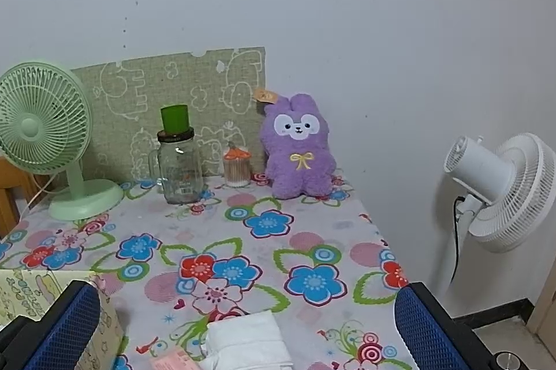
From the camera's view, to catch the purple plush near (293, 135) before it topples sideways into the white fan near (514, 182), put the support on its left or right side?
Right.

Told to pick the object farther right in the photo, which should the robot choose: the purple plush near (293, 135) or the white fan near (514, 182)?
The white fan.

